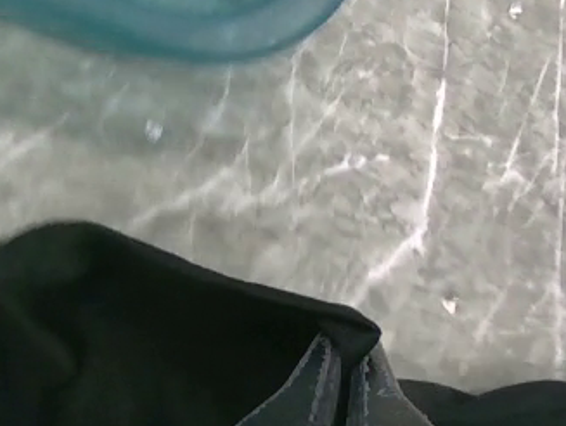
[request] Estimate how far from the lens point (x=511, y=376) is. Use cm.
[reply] approximately 37.1 centimetres
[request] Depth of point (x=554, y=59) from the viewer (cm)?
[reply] approximately 43.6 centimetres
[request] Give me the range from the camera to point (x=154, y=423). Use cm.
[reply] approximately 26.7 centimetres
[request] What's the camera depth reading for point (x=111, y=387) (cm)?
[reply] approximately 26.4 centimetres
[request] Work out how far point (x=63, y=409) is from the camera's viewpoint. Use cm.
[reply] approximately 25.7 centimetres
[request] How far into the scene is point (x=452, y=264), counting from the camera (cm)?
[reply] approximately 36.5 centimetres
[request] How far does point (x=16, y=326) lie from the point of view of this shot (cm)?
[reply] approximately 25.5 centimetres
